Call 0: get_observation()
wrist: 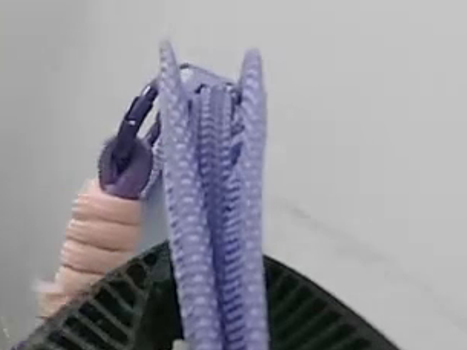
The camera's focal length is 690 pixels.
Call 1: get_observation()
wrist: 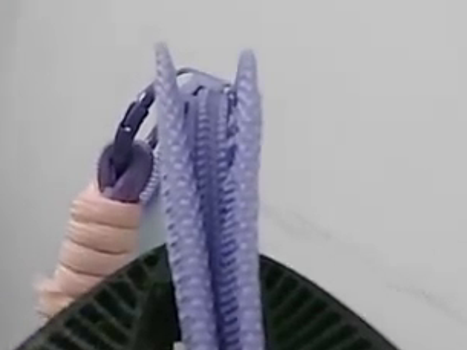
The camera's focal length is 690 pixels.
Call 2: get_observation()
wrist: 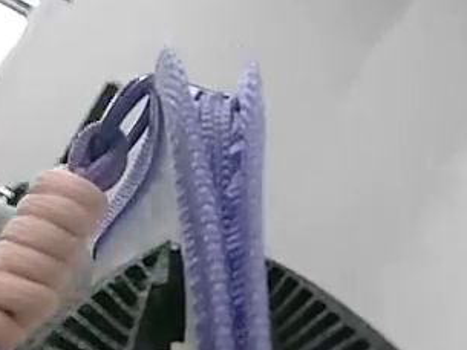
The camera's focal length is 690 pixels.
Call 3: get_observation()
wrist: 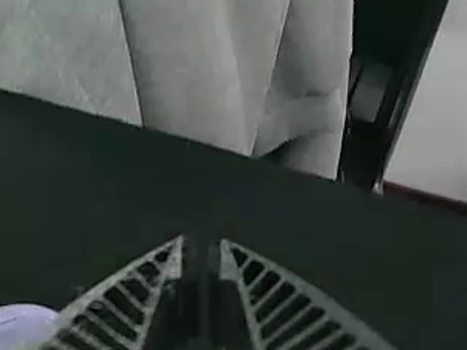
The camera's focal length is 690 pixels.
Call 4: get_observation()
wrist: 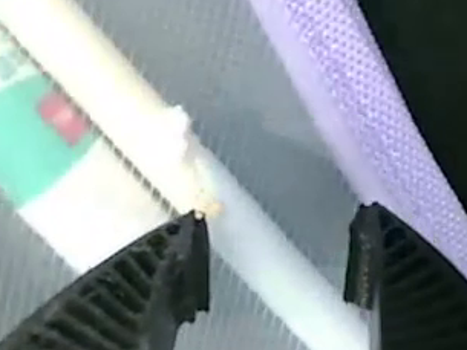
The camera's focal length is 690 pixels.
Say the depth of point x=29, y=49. approximately 0.5 feet
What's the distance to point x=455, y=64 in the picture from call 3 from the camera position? approximately 5.0 feet
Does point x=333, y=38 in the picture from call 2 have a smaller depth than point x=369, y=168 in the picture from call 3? no
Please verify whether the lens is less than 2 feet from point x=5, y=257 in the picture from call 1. no
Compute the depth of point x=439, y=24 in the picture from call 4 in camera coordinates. approximately 0.5 feet
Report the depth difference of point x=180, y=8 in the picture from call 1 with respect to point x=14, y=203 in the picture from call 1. approximately -1.0 feet
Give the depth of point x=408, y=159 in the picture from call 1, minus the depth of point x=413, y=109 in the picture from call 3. -3.3 feet
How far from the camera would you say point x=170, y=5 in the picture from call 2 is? approximately 6.6 feet
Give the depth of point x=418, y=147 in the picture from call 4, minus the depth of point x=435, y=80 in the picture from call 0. -1.6 feet
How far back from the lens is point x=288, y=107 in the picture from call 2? approximately 6.2 feet
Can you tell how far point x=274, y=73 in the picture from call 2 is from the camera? approximately 6.3 feet
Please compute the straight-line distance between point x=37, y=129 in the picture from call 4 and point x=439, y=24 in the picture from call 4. approximately 0.3 feet
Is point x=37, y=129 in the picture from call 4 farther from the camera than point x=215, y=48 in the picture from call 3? no
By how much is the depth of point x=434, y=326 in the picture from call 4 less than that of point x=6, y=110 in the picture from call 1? 4.0 feet
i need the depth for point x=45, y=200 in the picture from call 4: approximately 0.5 feet
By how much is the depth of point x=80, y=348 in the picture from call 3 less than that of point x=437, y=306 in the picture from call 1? 1.5 feet
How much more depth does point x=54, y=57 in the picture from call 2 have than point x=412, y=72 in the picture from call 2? approximately 1.0 feet
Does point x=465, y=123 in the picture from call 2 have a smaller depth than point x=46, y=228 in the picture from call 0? no
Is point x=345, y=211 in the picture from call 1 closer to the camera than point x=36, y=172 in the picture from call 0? yes
